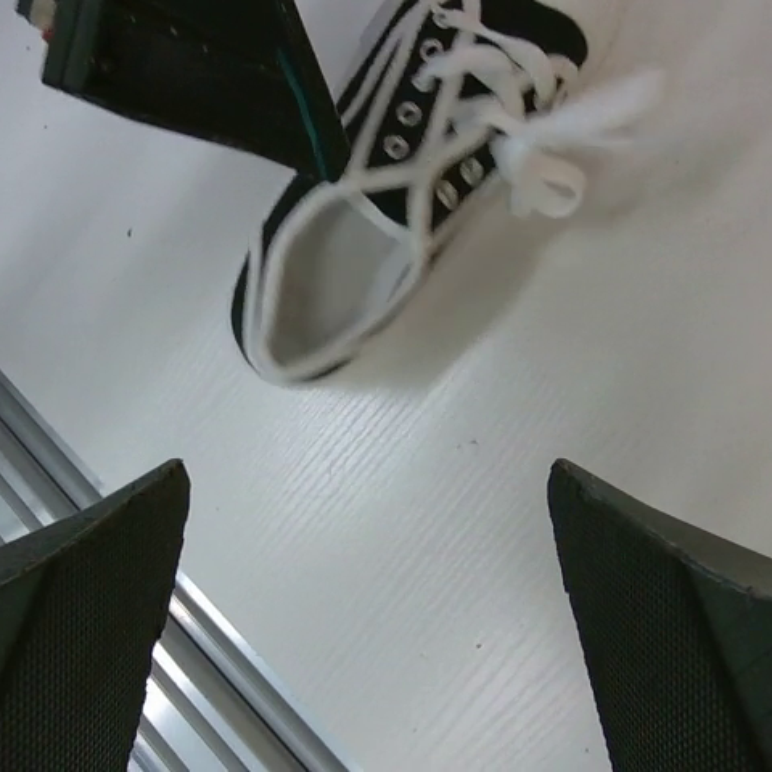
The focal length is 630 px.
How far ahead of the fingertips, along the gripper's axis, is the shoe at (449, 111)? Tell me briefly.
Still 0.170 m.
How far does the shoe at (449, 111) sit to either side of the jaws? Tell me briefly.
For the shoe at (449, 111): 0.034 m to the right.
